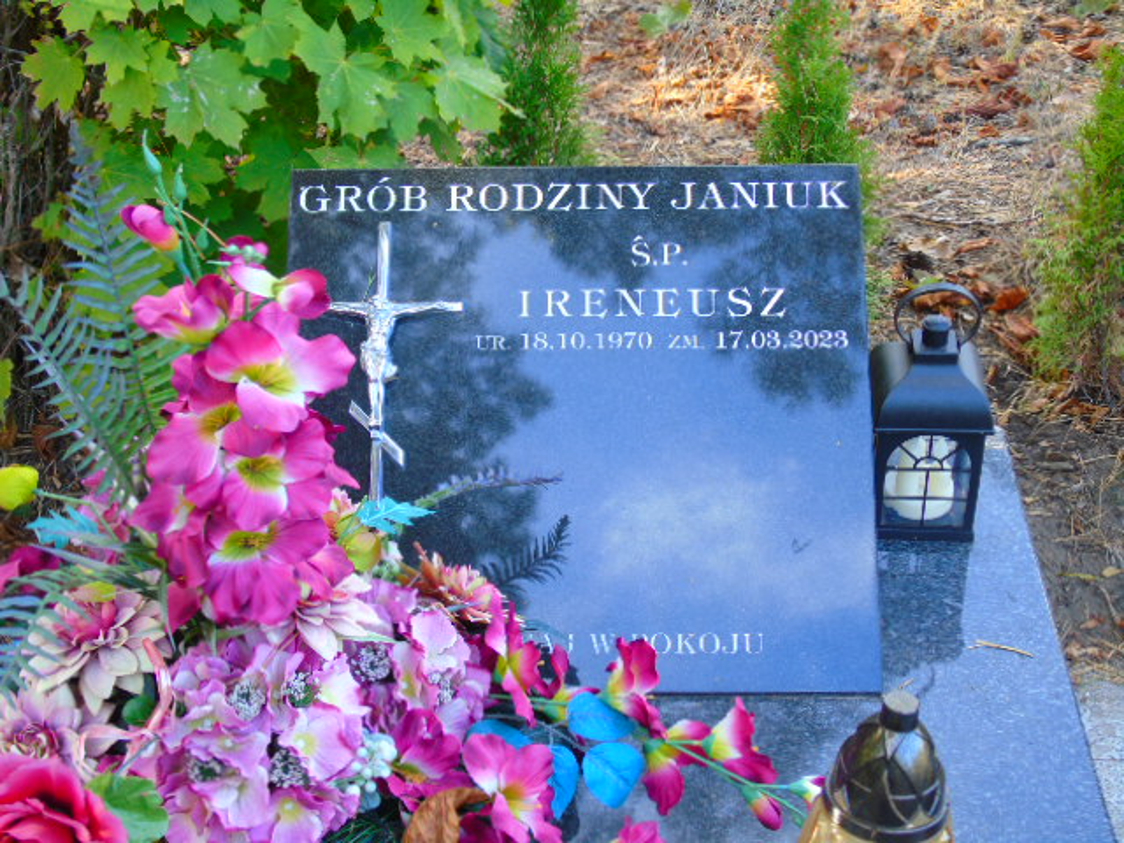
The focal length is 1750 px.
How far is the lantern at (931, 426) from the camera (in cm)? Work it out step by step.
Edge pixels: (928, 283), (939, 540)
True size ≈ 27.1 cm
Apparent size = √((939 − 928)² + (540 − 283)²) = 257 px
Distance = focal length × true size / apparent size = 1750 × 27.1 / 257 = 184.5 cm
